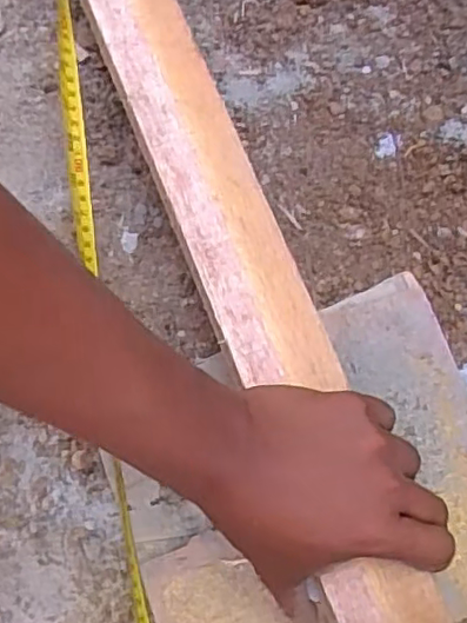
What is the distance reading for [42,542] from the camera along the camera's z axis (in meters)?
0.448

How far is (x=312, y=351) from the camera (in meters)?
0.392

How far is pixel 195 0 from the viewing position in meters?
0.584

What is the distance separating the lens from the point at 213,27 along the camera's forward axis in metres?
0.575

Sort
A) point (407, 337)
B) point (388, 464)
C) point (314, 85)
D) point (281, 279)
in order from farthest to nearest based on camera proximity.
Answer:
point (314, 85), point (407, 337), point (281, 279), point (388, 464)

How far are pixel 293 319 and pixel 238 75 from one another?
249mm

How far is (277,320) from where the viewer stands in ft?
1.309

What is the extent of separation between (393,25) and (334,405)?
13.86 inches

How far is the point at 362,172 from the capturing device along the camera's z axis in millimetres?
527

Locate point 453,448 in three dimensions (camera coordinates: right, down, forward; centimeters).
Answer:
(14.5, 9.1, 45.7)

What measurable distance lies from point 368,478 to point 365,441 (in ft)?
0.060

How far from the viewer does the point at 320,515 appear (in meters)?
0.335

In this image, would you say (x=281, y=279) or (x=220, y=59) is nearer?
(x=281, y=279)

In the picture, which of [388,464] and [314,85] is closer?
[388,464]

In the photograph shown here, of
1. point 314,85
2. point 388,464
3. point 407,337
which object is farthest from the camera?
point 314,85

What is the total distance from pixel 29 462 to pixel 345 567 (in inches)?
8.88

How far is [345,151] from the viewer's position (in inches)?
20.94

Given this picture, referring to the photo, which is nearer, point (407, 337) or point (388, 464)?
point (388, 464)

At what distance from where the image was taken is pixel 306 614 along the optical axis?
37.8 centimetres

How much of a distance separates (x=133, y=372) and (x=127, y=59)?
259 mm

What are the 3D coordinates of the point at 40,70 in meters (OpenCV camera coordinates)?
(-0.152, -0.188, 0.556)

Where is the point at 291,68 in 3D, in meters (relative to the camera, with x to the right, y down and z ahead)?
(0.045, -0.189, 0.556)
